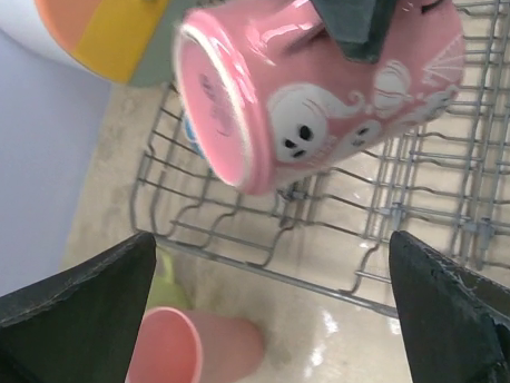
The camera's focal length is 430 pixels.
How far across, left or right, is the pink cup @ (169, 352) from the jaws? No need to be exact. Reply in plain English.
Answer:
That's 5 inches left.
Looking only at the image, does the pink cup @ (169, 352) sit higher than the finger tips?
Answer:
Nope.
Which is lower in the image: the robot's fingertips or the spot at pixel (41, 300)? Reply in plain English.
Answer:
The spot at pixel (41, 300) is lower in the image.
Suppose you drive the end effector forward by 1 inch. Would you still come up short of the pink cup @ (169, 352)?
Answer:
Yep
